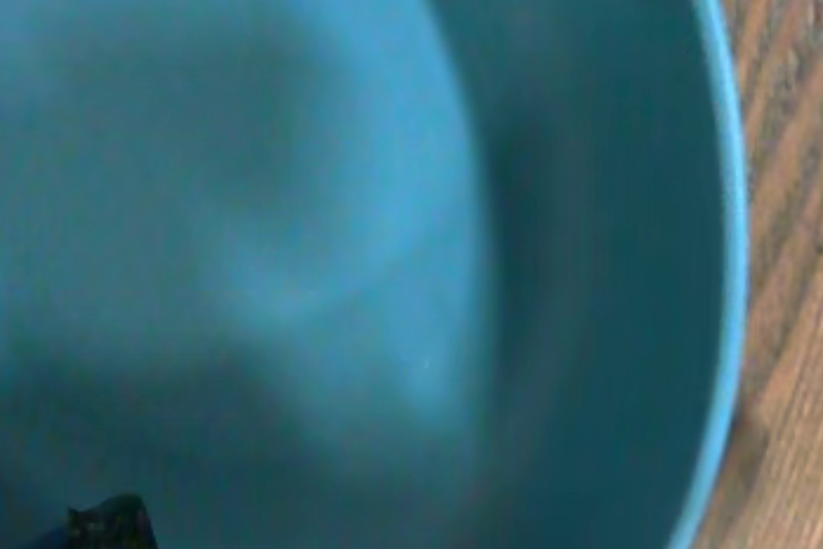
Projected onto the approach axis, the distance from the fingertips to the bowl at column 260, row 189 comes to 0.059 m.
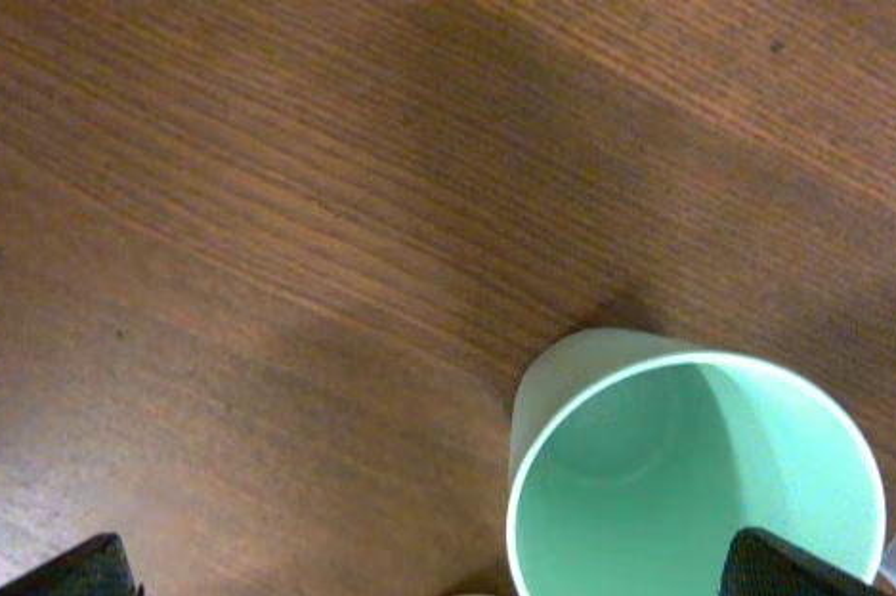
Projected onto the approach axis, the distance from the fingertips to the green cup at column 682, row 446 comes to 0.095 m.
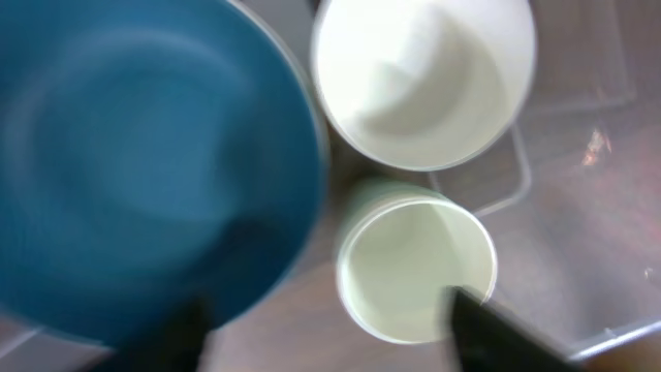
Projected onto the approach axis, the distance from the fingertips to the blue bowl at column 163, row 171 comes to 0.138 m.
